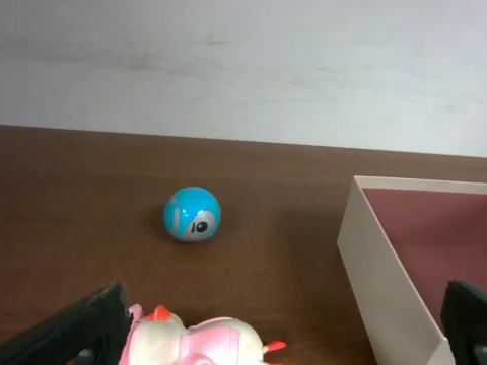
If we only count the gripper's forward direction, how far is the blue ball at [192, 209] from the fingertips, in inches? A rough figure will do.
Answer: 8 inches
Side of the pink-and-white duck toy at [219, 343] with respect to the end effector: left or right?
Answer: left
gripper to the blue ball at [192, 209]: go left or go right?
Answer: left
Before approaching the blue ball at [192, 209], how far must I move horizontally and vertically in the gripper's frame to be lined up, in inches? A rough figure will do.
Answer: 4 inches left, 4 inches down
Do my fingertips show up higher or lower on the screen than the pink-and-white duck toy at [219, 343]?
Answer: higher
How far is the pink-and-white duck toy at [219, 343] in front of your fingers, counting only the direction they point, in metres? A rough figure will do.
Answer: 0.07 metres
